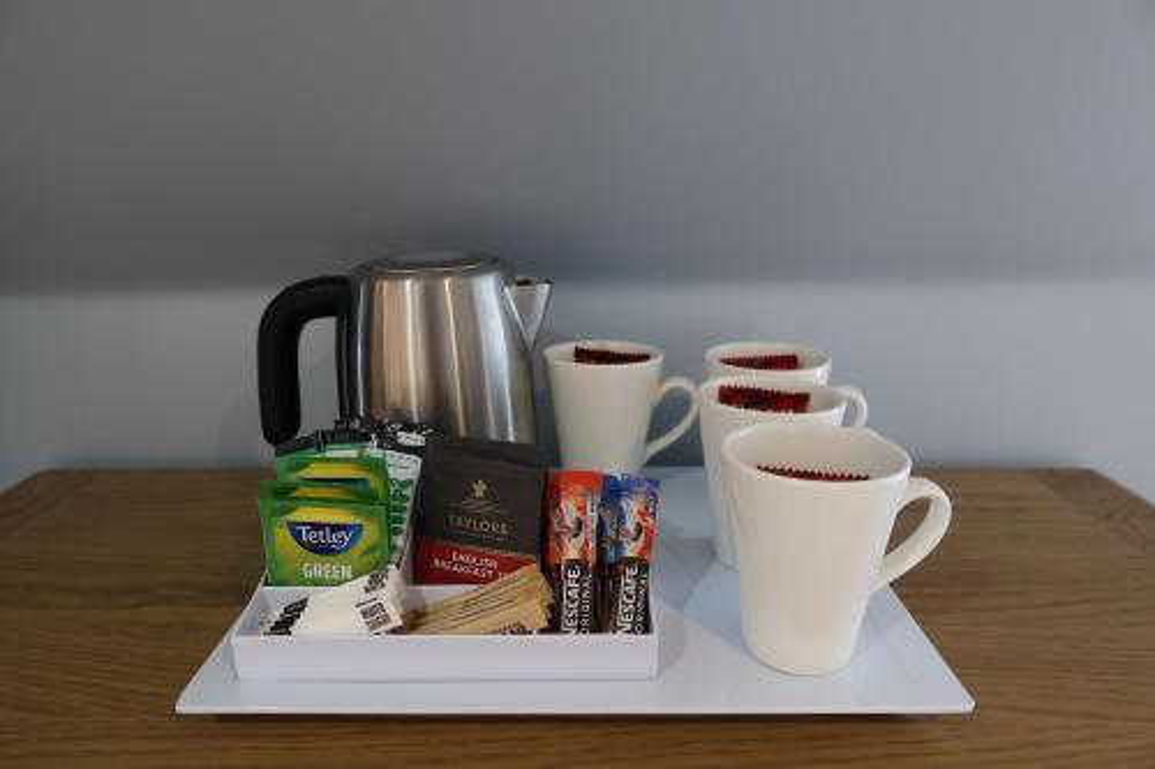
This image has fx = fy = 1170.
What's your best estimate of how long the white serving tray at pixel (682,656) is? 14.7 in
gripper aperture needed for the white ceramic mug at pixel (818,536)? 4.7 in
Measure the kettle lid at pixel (433,264) for me, longest side. 3.6 in
How far away does the white serving tray at pixel (682,656) sit from the point where this was shot? 23.7 in
i need the depth for the stainless steel kettle at pixel (412,345) 28.9 in
